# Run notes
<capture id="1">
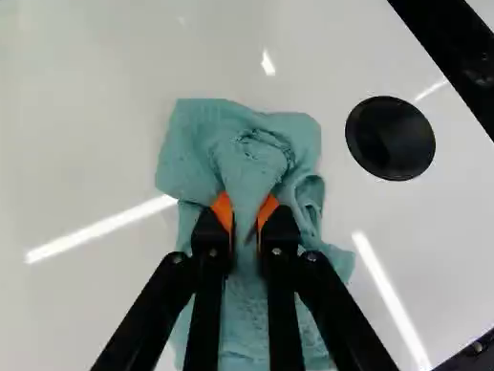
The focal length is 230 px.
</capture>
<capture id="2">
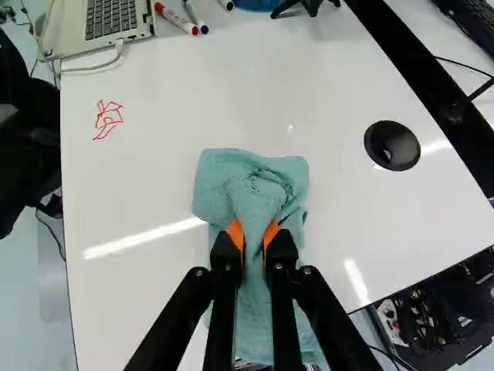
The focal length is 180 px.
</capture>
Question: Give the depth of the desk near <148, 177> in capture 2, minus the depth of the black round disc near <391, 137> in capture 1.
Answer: 4.0 cm

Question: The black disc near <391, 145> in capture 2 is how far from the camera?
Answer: ~29.0 cm

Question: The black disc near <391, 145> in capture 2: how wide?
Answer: ~9.1 cm

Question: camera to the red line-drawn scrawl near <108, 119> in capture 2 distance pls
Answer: ~29.8 cm

